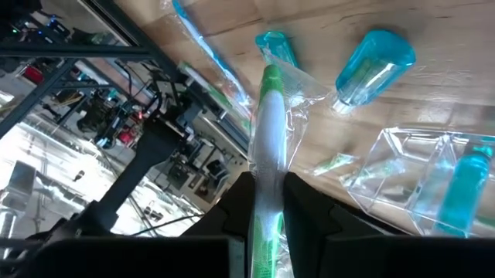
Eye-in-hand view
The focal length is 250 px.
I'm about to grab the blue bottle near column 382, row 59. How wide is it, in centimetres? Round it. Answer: Approx. 4 cm.
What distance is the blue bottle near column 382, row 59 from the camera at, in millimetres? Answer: Approx. 163 mm.
